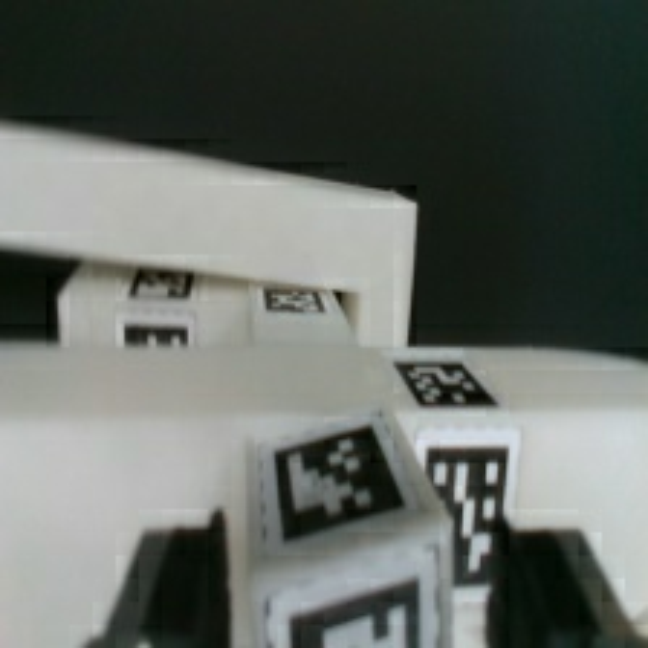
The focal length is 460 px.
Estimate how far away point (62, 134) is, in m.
0.164
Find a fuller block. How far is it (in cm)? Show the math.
Location: (351, 542)
Opposite edges: (253, 530), (449, 530)
Apparent size = 449 − 253 = 196 px
Physical size ≈ 3.1 cm
Depth = focal length × physical size ÷ apparent size = 460 × 3.1 ÷ 196 = 7.3 cm
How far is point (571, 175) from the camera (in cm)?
21.0
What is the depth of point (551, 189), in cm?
20.9
